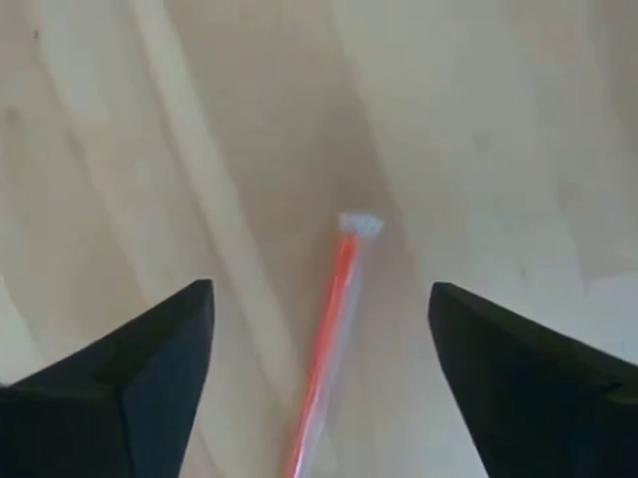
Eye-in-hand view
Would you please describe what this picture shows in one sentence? A thin red and whitish stick-like object with a pale tip lies on a light wood-grain surface between two dark gripper fingers.
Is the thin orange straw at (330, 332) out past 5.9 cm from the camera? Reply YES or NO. YES
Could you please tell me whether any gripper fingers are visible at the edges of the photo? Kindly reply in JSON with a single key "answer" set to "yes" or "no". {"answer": "yes"}
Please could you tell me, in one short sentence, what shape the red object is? It is long, thin and straight, like a stick.
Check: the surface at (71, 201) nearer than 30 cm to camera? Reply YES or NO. YES
